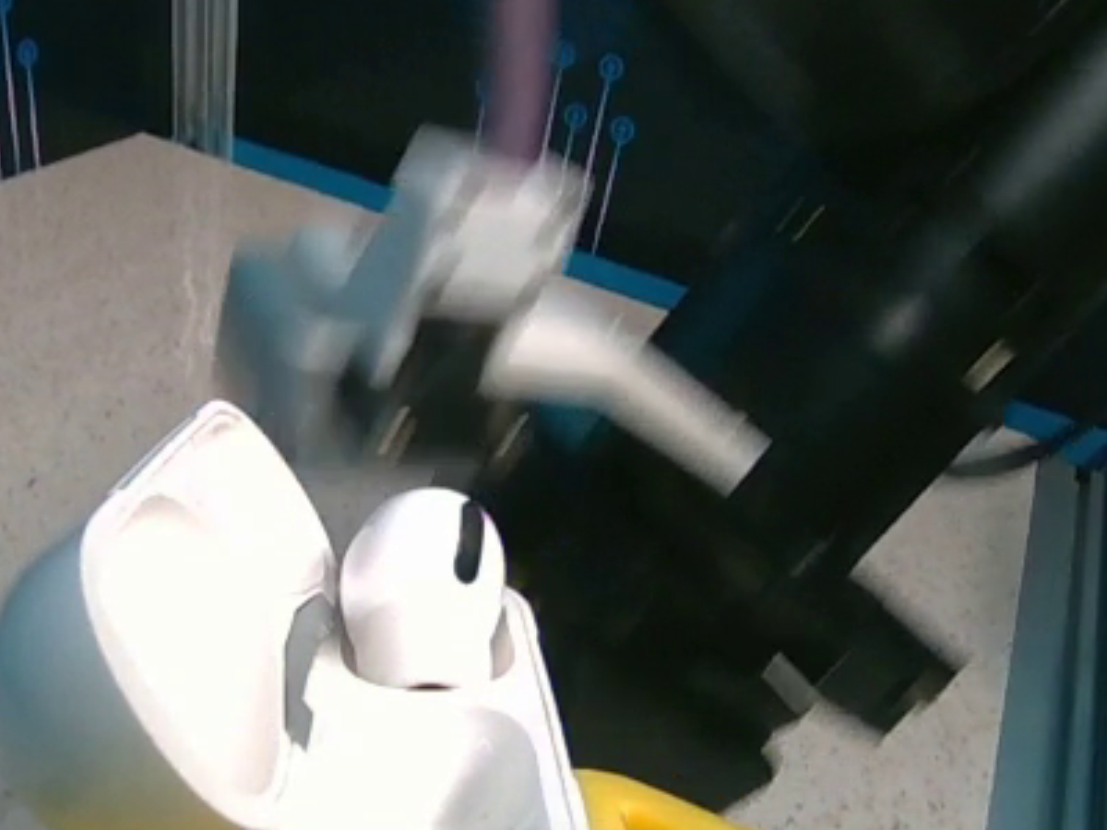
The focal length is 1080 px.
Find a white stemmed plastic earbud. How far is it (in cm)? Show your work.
Location: (422, 576)
Edge pixels: (339, 589), (502, 589)
Span in the image = 502 - 339 = 163 px
Actual span ≈ 1.4 cm
Distance = focal length * actual span / span in the image = 1080 * 1.4 / 163 = 9.3 cm
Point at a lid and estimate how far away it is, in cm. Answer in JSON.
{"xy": [139, 640], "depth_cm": 5.9}
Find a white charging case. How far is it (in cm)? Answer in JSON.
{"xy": [181, 715], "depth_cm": 5.9}
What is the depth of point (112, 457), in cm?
52.2
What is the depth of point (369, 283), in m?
0.144
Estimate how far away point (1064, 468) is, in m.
0.643
